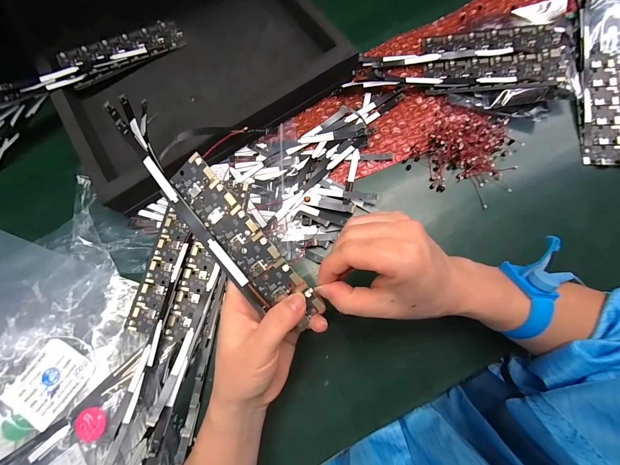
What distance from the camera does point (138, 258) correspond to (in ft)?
0.94

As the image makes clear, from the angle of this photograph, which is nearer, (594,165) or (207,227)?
(207,227)

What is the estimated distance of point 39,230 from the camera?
0.918 feet

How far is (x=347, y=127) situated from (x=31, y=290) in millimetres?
352

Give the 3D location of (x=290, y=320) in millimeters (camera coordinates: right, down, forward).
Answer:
(-12, 54, 167)

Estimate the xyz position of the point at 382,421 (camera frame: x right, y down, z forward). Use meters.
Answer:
(0.062, 0.163, 0.235)

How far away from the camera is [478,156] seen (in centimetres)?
27.6

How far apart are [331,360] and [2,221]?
37.3cm

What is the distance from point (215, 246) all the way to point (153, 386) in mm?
157

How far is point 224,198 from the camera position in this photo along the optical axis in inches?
7.03

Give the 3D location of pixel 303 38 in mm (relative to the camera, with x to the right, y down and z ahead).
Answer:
(-8, -226, 318)

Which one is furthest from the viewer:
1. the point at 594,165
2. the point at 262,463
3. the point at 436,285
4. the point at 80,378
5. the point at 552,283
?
the point at 594,165

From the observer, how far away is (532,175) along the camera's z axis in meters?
0.27

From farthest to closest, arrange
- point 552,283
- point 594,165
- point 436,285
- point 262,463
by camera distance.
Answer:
point 594,165 > point 262,463 > point 552,283 > point 436,285

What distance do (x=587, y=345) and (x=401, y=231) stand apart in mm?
151

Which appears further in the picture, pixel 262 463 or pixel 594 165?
pixel 594 165

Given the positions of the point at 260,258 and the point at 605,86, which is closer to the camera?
the point at 260,258

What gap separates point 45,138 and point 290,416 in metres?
0.42

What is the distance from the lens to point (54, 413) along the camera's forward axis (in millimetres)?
232

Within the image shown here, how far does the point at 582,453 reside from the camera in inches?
5.88

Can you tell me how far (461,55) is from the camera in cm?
29.6

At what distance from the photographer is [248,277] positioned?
183 mm

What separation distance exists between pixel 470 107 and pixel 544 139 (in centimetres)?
8.2
